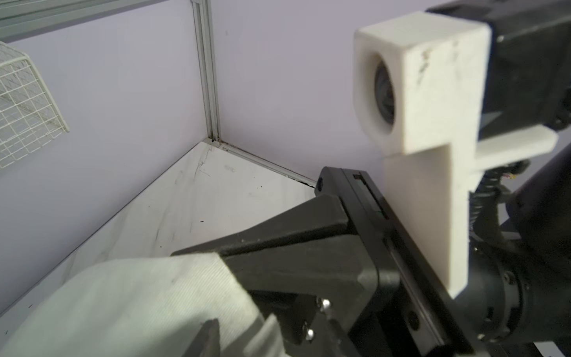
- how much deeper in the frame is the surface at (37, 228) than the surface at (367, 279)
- approximately 367 millimetres
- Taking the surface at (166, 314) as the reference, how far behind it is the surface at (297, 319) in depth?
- approximately 33 millimetres
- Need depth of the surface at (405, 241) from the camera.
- approximately 108 millimetres
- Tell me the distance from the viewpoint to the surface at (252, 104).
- approximately 745 millimetres
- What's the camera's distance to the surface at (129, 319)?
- approximately 90 millimetres
